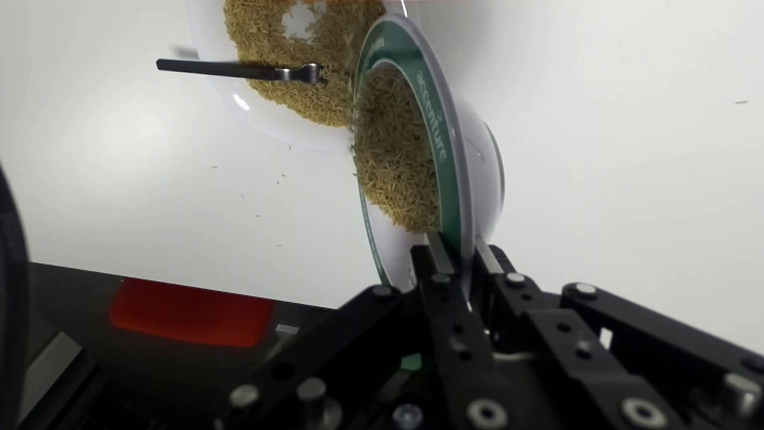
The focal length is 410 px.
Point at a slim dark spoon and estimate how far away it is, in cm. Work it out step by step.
Position in the image: (221, 68)
Edge pixels: (158, 69), (320, 74)
Apparent span = sqrt((320 - 158)**2 + (74 - 69)**2) = 162 px
Actual span ~ 15.8 cm
Depth = focal length * actual span / apparent span = 410 * 15.8 / 162 = 40.0 cm
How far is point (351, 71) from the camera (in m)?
0.39
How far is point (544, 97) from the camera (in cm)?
37.3
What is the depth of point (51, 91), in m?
0.54
